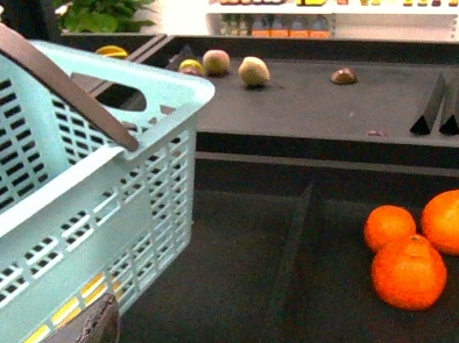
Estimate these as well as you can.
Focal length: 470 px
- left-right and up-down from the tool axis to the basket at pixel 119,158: Left: 0.11 m, then down: 0.06 m.
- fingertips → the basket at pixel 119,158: 0.26 m.
